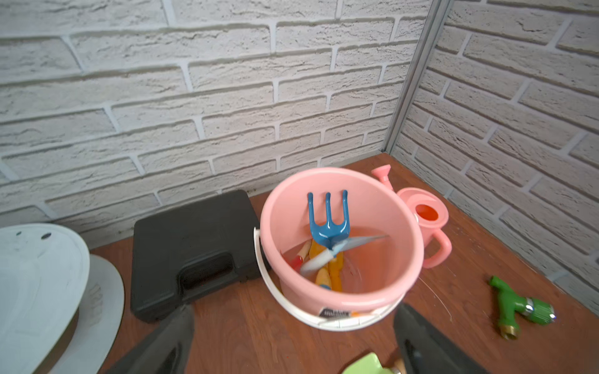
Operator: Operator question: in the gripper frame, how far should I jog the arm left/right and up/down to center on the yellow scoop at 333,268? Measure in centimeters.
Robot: Aligning the claw with the yellow scoop at 333,268 in the gripper's frame takes 7.1 centimeters to the right and 20.8 centimeters down.
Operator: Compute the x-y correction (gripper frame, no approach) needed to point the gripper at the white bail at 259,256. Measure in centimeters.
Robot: In the gripper frame, pointing the fingers straight at the white bail at 259,256 calls for a shift of 4.9 centimeters to the left and 11.2 centimeters down.
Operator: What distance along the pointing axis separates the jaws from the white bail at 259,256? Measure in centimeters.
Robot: 15.3 centimeters from the fingertips.
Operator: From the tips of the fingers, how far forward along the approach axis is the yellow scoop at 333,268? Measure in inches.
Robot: 8.8 inches more.
